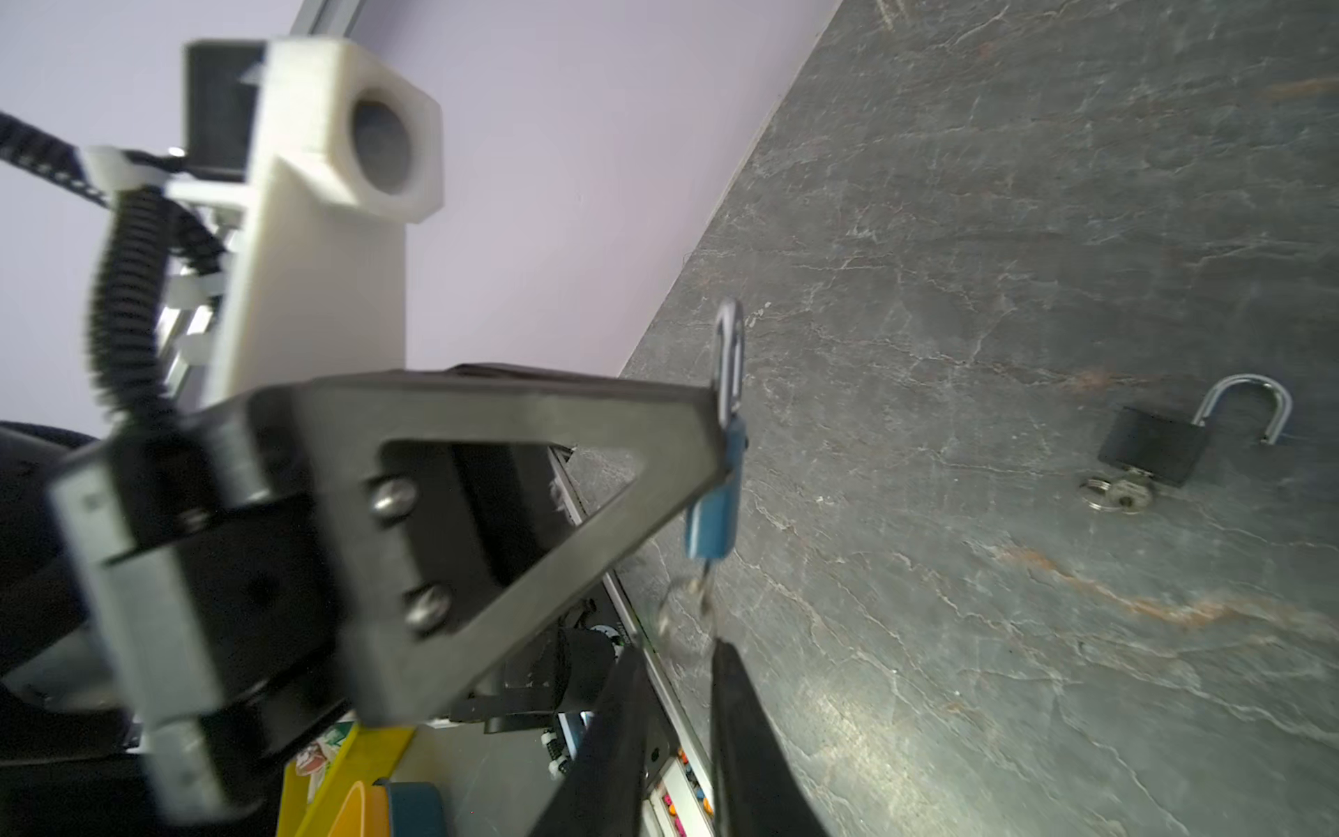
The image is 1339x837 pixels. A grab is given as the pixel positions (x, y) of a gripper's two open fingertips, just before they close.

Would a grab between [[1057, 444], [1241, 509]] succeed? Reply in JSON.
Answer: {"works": true}

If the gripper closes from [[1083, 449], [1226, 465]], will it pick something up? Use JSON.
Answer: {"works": true}

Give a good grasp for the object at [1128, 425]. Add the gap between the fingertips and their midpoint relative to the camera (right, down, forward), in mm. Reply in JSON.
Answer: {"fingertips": [[1080, 438], [1223, 489]], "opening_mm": 55, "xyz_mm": [235, 28, 236]}

